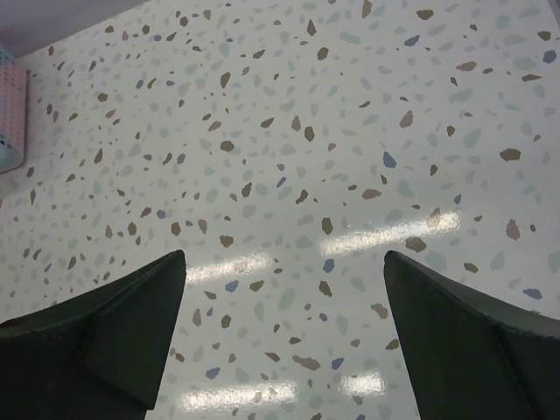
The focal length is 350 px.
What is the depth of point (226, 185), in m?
0.448
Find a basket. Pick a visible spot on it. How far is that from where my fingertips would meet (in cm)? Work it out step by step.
Where the fingertips would meet: pixel (283, 256), depth ≈ 14.9 cm
Basket: pixel (10, 115), depth ≈ 54.8 cm
Forward = object depth - fingertip depth = 54.8 - 14.9 = 39.9 cm
Right of the fingertips ≈ -44.3 cm
Down from the fingertips ≈ -18.0 cm
Total distance = √(forward² + right² + down²) = √(39.9² + (-44.3)² + (-18.0)²) = 62.3 cm
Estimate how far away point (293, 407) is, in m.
0.369
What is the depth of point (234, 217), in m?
0.436
